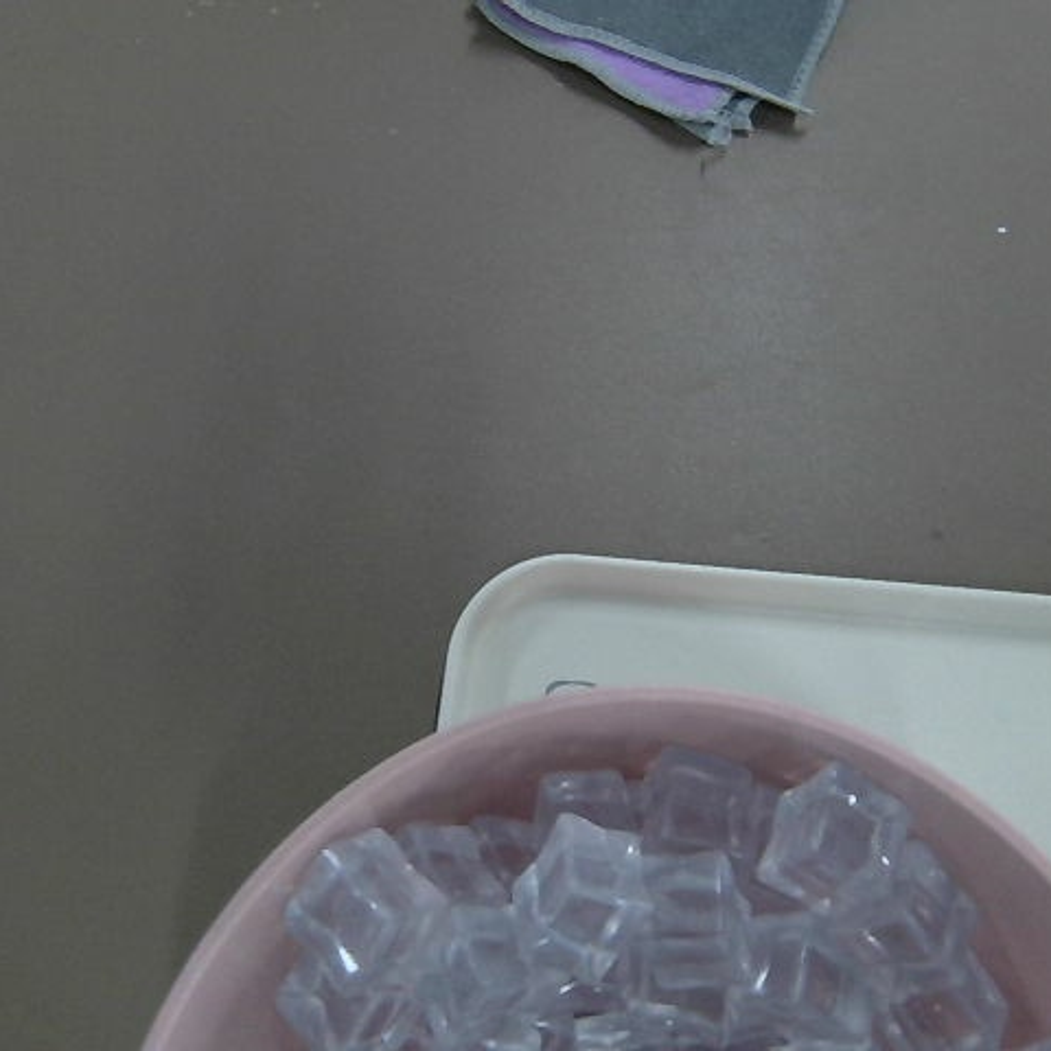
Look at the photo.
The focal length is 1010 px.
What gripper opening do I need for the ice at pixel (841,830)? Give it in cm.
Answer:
I'd say 2.5cm.
